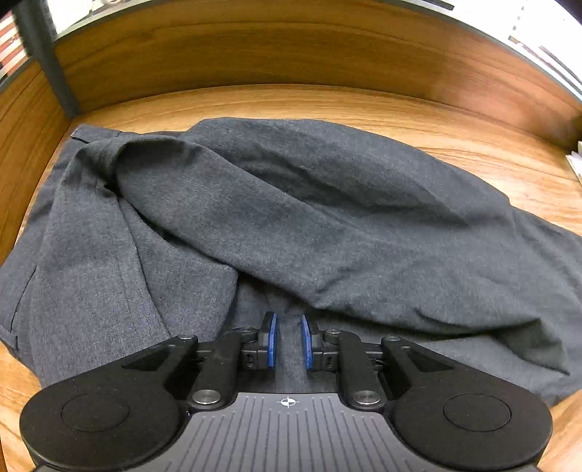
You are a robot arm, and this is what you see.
In this photo, of the wooden table @ (364, 105) and the dark grey garment @ (291, 218), the more distant one is the wooden table.
The z-distance from the camera to the surface at (131, 66) is 9.4 inches.
The vector from the dark grey garment @ (291, 218) to the wooden partition wall @ (291, 47) has a length of 9.8 inches.
Measured from the camera, the wooden partition wall @ (291, 47) is 10.1 inches away.
The range from the camera to the surface at (223, 31) is 9.0 inches.
From the look of it, the surface at (417, 157) is 6.4 inches from the camera.
The surface at (388, 111) lies at a distance from the wooden table @ (364, 105) of about 1.2 inches.
The distance from the camera to the surface at (235, 48) is 9.9 inches.
